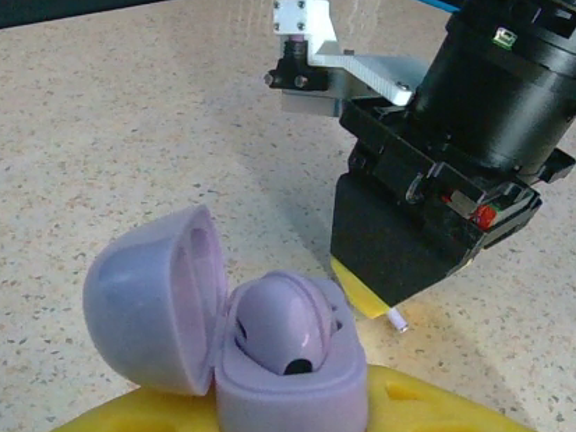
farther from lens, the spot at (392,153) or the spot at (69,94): The spot at (69,94)
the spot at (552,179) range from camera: 221mm
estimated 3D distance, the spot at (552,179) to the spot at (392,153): 80mm
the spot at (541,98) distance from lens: 180mm
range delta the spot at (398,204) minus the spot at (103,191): -86mm
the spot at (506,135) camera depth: 189mm
